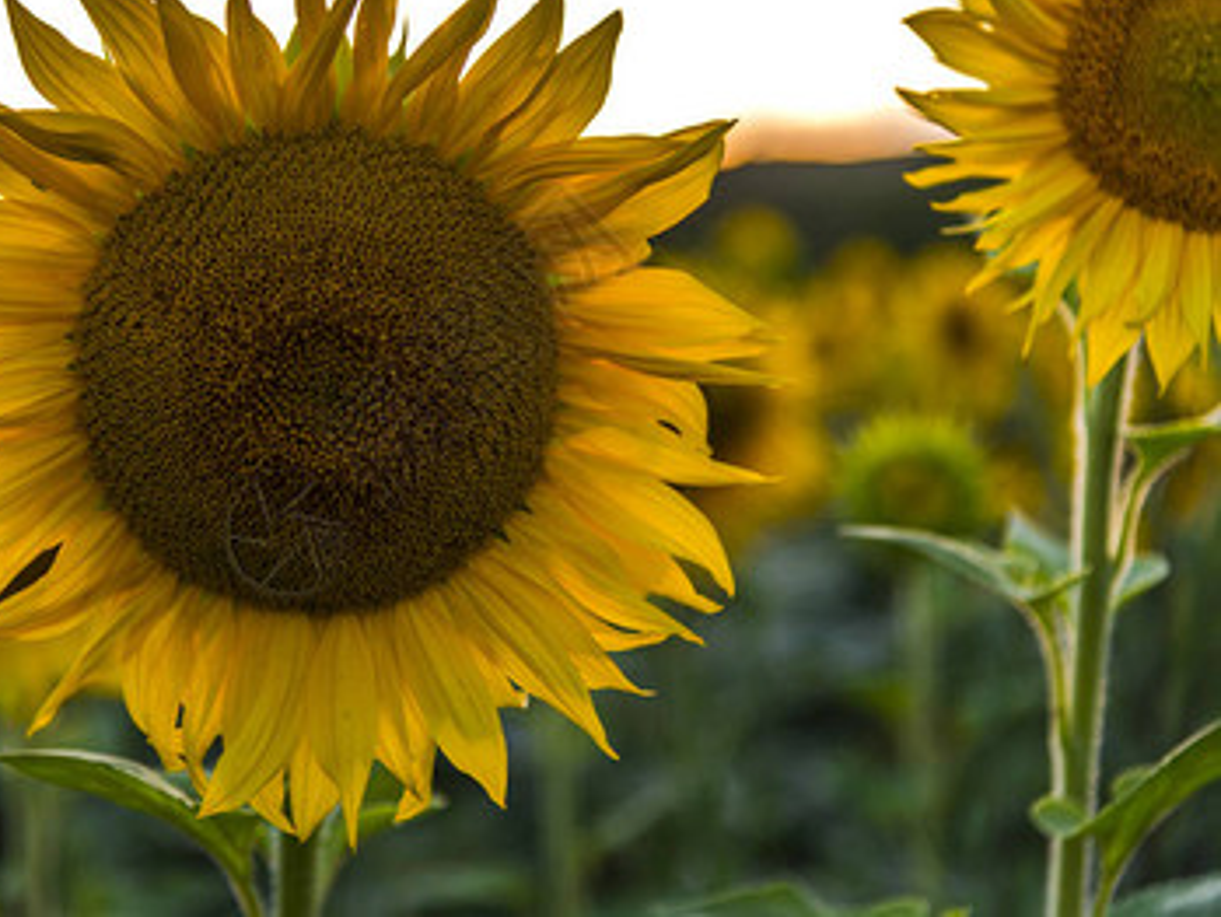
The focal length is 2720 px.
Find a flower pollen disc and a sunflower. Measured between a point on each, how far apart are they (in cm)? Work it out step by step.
Flower pollen disc: pixel (316, 372), depth ≈ 69.5 cm
Sunflower: pixel (313, 372), depth ≈ 69.4 cm
Offset across the image ≈ 0.1 cm
Depth offset = 69.5 - 69.4 = 0.1 cm
Total distance = sqrt(offset across the image^2 + depth offset^2) = sqrt(0.1^2 + 0.1^2) = 0.1 cm
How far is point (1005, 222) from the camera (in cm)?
81.5
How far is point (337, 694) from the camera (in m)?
0.727
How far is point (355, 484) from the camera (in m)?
0.698
